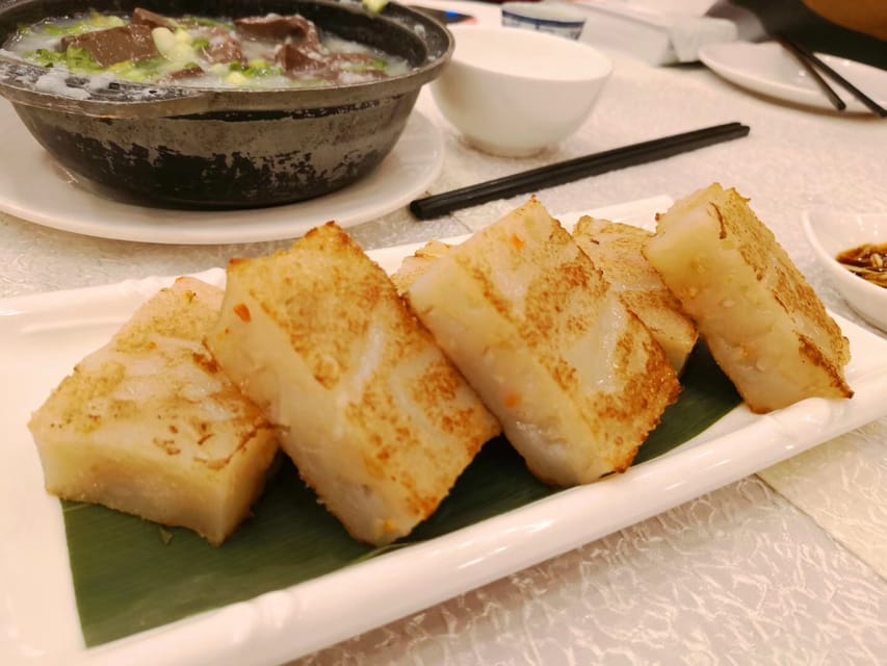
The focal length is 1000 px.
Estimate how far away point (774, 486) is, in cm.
37.2
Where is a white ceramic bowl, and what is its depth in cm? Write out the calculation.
Location: (518, 88)
Endpoints: (433, 91), (603, 84)
Span in the image = √((603 - 433)² + (91 - 84)²) = 170 px
Actual span ≈ 9.8 cm
Depth = focal length · actual span / span in the image = 1000 · 9.8 / 170 = 57.6 cm
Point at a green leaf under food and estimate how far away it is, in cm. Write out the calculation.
Location: (307, 533)
Endpoints: (78, 595), (738, 398)
Span in the image = √((738 - 78)² + (595 - 398)²) = 689 px
Actual span ≈ 21.8 cm
Depth = focal length · actual span / span in the image = 1000 · 21.8 / 689 = 31.6 cm
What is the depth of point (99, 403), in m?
0.32
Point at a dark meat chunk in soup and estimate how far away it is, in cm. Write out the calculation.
Location: (114, 44)
Endpoints: (60, 45), (154, 44)
Span in the image = √((154 - 60)² + (45 - 44)²) = 94 px
Actual span ≈ 4.7 cm
Depth = focal length · actual span / span in the image = 1000 · 4.7 / 94 = 50.0 cm
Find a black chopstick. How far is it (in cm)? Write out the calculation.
Location: (575, 170)
Endpoints: (410, 210), (747, 126)
Span in the image = √((747 - 410)² + (210 - 126)²) = 347 px
Actual span ≈ 19.5 cm
Depth = focal length · actual span / span in the image = 1000 · 19.5 / 347 = 56.2 cm
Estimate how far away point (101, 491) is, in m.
0.32
